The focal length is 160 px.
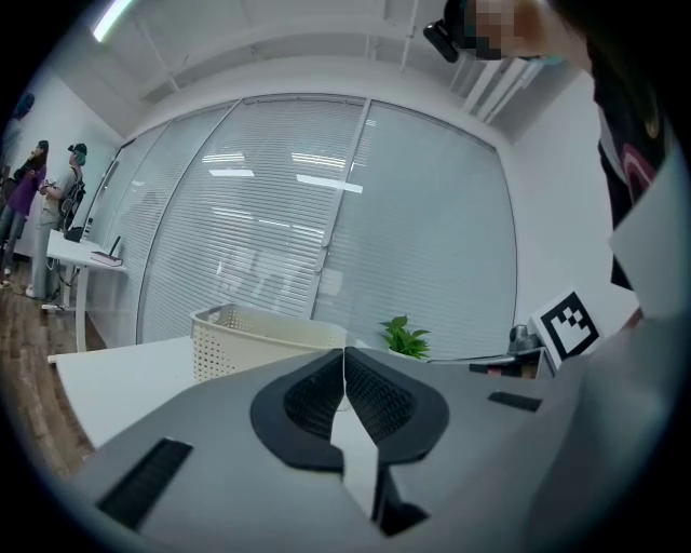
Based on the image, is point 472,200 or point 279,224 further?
point 472,200

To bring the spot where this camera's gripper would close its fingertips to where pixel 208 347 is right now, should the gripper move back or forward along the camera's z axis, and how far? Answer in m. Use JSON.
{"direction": "forward", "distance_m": 0.101}

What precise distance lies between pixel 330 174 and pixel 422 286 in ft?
2.25

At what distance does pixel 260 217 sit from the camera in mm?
680

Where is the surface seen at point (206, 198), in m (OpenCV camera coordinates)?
(-0.759, -0.418, 0.690)

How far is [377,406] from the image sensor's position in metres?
0.07

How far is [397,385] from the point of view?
62 millimetres

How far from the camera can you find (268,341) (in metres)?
0.25

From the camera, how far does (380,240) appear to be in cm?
69.1

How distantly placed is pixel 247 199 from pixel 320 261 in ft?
1.63

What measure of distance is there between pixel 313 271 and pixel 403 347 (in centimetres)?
44.7

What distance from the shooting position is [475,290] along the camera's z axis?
67.7 cm

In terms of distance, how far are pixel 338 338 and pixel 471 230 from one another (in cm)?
84.9

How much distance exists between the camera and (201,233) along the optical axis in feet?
2.16

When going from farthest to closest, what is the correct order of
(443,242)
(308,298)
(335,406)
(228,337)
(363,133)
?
1. (363,133)
2. (443,242)
3. (308,298)
4. (228,337)
5. (335,406)

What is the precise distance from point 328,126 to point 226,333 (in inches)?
45.11

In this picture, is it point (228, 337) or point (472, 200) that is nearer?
point (228, 337)

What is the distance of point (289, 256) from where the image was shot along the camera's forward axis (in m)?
0.66

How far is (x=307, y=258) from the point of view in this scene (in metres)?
0.66

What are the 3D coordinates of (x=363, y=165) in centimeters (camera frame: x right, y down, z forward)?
(9.7, -56.0, 74.9)

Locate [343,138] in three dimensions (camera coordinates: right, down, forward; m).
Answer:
(-0.004, -0.773, 0.773)

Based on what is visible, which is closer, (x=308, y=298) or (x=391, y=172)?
(x=308, y=298)

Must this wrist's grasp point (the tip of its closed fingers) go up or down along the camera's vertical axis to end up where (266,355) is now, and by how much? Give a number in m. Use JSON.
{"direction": "down", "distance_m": 0.086}

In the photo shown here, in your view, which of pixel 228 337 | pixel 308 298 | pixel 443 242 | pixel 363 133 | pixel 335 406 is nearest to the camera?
pixel 335 406

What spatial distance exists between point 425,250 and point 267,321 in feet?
2.29

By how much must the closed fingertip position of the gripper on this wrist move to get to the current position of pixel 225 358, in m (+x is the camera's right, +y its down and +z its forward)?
(-0.209, 0.089, 0.110)

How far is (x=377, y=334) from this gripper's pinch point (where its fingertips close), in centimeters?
57.2
